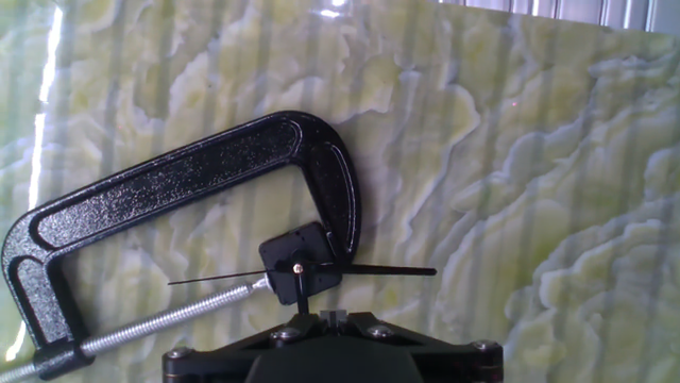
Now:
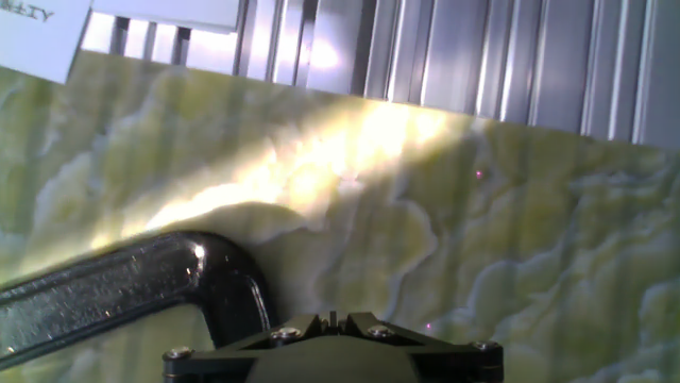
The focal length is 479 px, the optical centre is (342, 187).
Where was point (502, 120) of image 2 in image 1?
[534, 15]
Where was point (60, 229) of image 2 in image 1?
[189, 113]
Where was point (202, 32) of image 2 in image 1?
out of view
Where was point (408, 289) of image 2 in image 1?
[456, 156]
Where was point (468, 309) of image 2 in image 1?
[504, 170]
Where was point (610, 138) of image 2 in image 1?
[625, 27]
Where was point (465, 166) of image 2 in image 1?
[503, 55]
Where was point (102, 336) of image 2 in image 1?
[226, 193]
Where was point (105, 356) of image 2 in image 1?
[229, 209]
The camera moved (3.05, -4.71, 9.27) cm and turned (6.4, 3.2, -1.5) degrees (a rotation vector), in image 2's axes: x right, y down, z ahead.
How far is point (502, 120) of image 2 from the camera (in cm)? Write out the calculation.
In image 1: (534, 15)
Lens distortion: small
With the camera's turn undone = (534, 15) rotated by (-6.4, -3.2, 1.5) degrees = (502, 81)
Shift in y = 81 - 120 = -39 px
Pixels from centre = 81 - 187 = -106 px
Depth = (focal length · move down - pixels from centre · move ahead) / shift = (479 · (-4.71) - (-106) · 9.27) / (-39) = (-2256.09 - (-982.62)) / (-39) = -1273.47 / (-39) = 32.7 cm
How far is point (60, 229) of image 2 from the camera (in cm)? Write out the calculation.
In image 1: (189, 113)
Lens distortion: small
With the camera's turn undone = (189, 113) rotated by (-6.4, -3.2, 1.5) degrees = (162, 162)
Shift in x = 162 - 60 = 102 px
Pixels from centre = 162 - 342 = -180 px
Depth = (focal length · move right - pixels from centre · move ahead) / shift = (479 · 3.05 - (-180) · 9.27) / 102 = (1460.95 - (-1668.6)) / 102 = 3129.55 / 102 = 30.7 cm
